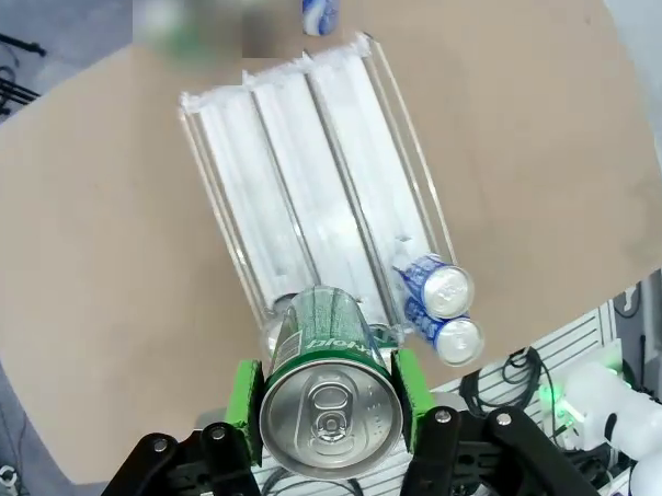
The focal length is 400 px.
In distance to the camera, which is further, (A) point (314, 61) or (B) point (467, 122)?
(B) point (467, 122)

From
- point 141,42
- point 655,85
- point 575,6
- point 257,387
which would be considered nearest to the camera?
point 257,387

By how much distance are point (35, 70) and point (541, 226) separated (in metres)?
1.915

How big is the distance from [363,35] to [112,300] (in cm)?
48.8

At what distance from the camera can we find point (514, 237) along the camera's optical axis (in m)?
0.513

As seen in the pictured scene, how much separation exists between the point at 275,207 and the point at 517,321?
37.7cm

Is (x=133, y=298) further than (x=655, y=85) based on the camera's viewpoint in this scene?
No

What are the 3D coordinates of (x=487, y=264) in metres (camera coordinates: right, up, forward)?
(0.214, -0.022, 0.514)

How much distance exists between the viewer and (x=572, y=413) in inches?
25.47

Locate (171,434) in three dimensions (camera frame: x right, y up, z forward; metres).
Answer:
(-0.236, -0.273, 0.507)

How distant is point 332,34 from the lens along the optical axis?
1.531 ft

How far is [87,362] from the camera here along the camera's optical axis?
48.6 centimetres

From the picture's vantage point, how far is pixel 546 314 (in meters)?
0.530

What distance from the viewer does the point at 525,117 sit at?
49.7cm

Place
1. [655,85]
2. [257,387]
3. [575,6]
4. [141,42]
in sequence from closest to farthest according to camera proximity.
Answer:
[257,387], [141,42], [575,6], [655,85]

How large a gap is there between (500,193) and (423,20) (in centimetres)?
26.2

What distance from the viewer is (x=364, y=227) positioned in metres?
0.490

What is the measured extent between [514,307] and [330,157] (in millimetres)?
333

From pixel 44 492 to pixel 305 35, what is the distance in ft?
7.614

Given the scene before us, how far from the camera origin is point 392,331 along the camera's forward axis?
50.5 cm

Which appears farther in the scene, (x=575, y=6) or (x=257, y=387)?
(x=575, y=6)

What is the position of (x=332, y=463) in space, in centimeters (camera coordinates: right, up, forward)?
(0.0, -7.4, 12.2)

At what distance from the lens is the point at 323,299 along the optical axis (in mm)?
200
